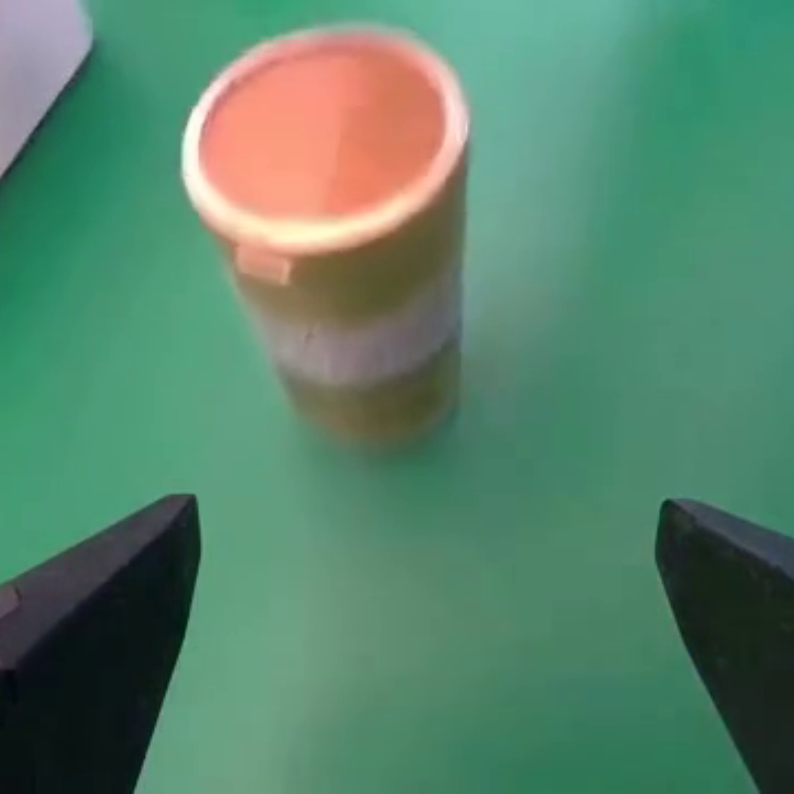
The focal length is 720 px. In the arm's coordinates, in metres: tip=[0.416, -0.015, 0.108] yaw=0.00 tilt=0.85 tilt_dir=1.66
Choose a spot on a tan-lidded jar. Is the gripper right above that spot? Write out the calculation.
Tan-lidded jar: pixel (327, 124)
Where the gripper would land: (421, 653)
Gap right in the picture ≈ -0.015 m
Gap up in the picture ≈ 0.099 m
Picture right, in the arm's axes = (cos(yaw), sin(yaw)) = (cos(0.00), sin(0.00)) = (1.000, 0.000)
Picture up, in the arm's axes = (-sin(yaw), cos(yaw)) = (0.000, 1.000)
Move = gap right · picture right + gap up · picture up = -0.015 · (1.000, 0.000) + 0.099 · (0.000, 1.000) = (-0.015, 0.099) m
New position = tip + move = (0.416, -0.015) + (-0.015, 0.099) = (0.401, 0.084) m
Length of the move = √((-0.015)² + 0.099²) = 0.100 m
Lined up (within 0.02 m)? 0.100 ≥ 0.02, so no
